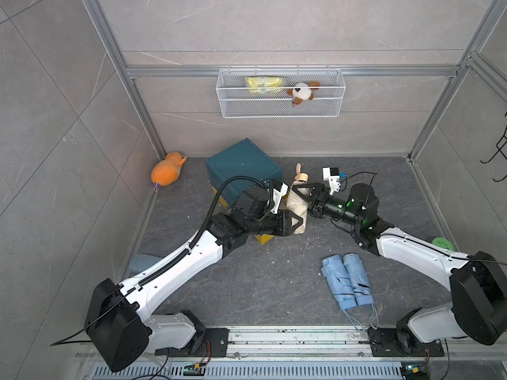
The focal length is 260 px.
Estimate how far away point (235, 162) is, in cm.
90.3
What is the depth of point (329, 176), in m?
0.752
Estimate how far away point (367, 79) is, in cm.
98.5
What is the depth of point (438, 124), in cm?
110.1
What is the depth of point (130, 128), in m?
1.019
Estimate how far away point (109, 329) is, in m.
0.431
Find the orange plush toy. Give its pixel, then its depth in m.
(165, 173), 1.076 m
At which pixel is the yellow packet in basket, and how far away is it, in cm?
(263, 86), 85.3 cm
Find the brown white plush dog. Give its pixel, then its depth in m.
(300, 92), 0.868 m
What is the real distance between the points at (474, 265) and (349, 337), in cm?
44.7
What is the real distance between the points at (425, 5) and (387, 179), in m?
0.635
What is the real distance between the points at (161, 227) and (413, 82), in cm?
110.6
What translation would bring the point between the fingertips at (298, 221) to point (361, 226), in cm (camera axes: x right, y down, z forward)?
15.0, -0.1, -9.6
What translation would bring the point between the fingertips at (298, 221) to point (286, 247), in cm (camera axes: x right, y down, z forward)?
-2.3, 12.7, 19.2
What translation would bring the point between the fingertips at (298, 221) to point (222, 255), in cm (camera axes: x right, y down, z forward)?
-17.4, 3.9, -20.4
